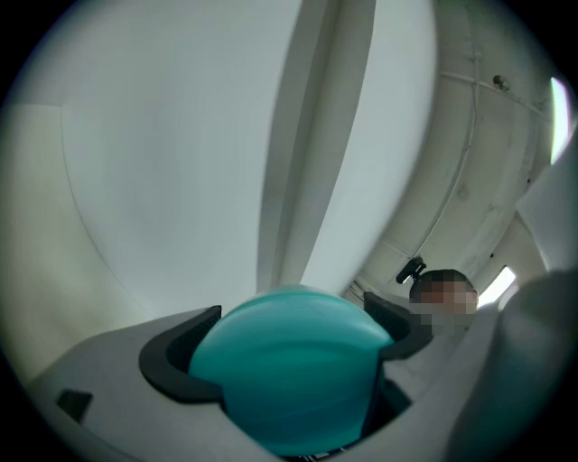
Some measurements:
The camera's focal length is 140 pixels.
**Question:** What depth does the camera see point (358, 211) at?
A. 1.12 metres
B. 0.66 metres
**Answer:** B

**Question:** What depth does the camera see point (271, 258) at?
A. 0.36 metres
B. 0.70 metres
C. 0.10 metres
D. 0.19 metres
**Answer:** B

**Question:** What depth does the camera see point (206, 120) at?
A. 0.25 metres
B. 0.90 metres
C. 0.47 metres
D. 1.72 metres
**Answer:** A

